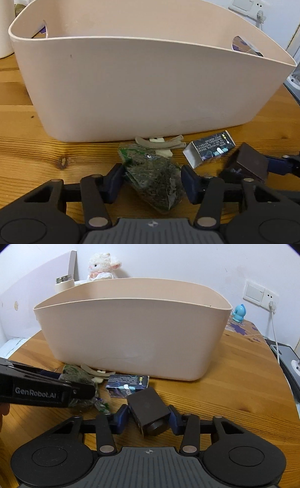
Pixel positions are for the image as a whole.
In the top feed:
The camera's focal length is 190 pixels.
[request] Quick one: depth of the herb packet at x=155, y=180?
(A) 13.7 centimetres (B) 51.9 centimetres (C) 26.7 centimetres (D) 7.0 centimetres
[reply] (A)
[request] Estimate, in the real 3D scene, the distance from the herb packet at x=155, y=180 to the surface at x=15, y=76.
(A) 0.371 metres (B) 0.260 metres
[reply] (B)
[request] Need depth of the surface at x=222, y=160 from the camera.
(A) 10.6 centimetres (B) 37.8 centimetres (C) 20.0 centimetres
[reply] (C)
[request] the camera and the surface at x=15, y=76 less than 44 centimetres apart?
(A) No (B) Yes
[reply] (B)
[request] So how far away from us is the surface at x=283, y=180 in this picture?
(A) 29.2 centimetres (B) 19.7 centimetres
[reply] (B)
